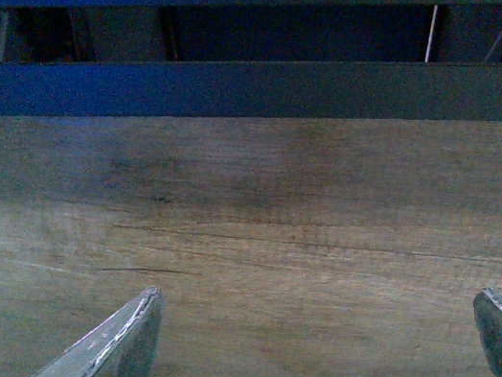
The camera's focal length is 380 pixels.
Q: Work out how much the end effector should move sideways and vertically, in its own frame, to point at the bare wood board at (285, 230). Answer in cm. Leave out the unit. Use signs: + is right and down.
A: -0.8, 4.7
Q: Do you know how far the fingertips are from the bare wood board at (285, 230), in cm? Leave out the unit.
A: 12.0
